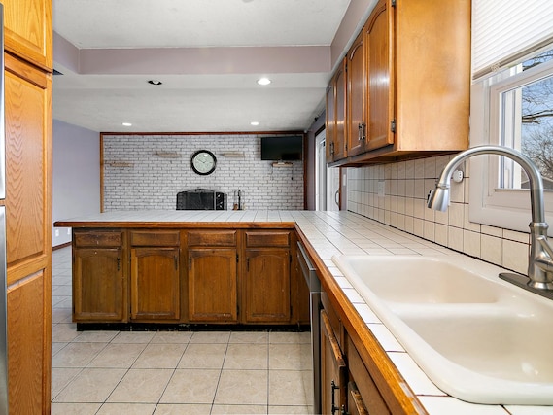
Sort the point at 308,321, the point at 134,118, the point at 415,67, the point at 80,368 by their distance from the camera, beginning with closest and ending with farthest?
1. the point at 415,67
2. the point at 80,368
3. the point at 308,321
4. the point at 134,118

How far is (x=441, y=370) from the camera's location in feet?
1.68

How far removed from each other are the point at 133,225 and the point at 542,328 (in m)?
2.51

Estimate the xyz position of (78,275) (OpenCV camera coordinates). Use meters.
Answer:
(-1.52, 0.52, 2.68)

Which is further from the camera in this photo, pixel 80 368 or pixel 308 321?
pixel 308 321

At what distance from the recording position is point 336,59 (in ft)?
8.57

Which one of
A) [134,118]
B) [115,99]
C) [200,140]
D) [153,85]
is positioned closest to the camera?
[153,85]

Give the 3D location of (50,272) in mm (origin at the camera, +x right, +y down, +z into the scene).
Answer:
(-971, 280, 1496)

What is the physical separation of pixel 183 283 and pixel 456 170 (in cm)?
205

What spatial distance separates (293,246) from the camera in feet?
8.59

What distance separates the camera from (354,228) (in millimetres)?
2162

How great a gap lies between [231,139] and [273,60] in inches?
168

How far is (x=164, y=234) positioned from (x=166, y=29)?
1.53 metres

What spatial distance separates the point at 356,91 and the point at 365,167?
94 centimetres

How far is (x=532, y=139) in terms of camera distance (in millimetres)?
1141

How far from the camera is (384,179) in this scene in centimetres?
238

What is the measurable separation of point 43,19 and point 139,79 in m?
1.71

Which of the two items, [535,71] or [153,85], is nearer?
[535,71]

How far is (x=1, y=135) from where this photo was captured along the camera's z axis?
3.43 ft

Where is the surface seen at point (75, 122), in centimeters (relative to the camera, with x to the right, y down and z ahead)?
(-349, -147, 604)

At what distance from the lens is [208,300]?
8.75 feet

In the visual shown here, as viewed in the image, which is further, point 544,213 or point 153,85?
point 153,85

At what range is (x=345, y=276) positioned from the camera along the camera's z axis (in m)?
1.07
